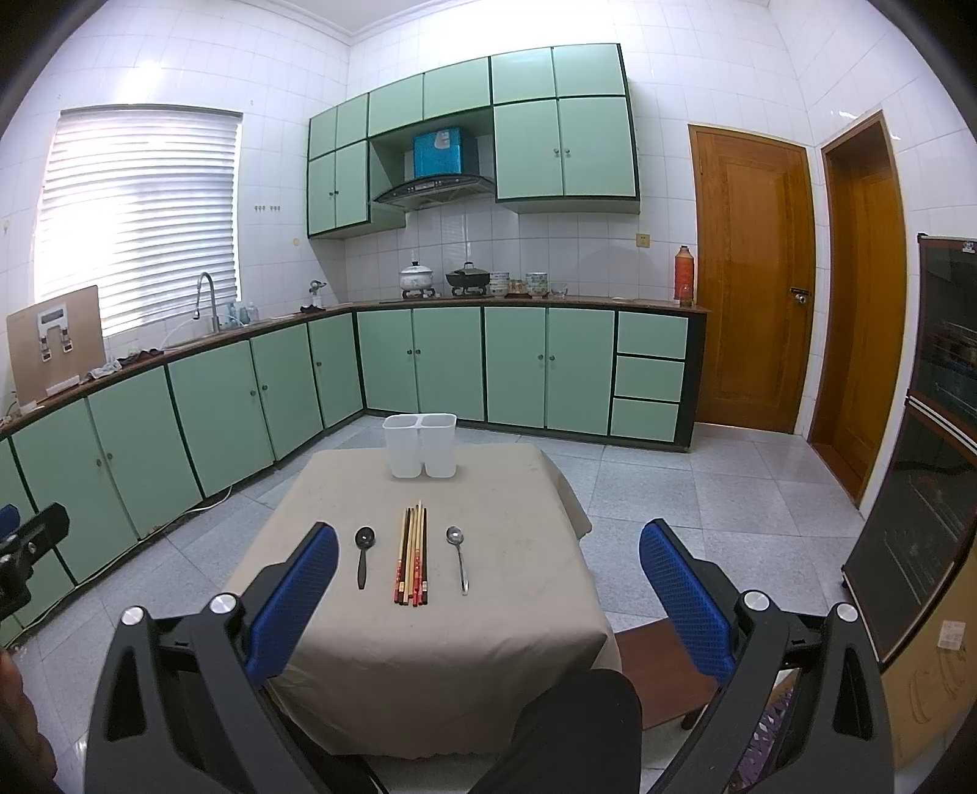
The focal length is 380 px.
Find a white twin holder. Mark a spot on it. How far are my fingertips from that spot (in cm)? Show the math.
Where the fingertips would meet: at (491, 518), depth ≈ 12.9 cm
White twin holder: at (419, 439), depth ≈ 76.9 cm
Forward = object depth - fingertip depth = 76.9 - 12.9 = 64.0 cm
Right of the fingertips ≈ -14.5 cm
Down from the fingertips ≈ 1.4 cm
Straight-line distance = √(forward² + right² + down²) = √(64.0² + (-14.5)² + 1.4²) = 65.6 cm
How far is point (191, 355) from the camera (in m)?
1.304
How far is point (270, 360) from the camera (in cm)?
174.6
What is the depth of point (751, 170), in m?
1.568
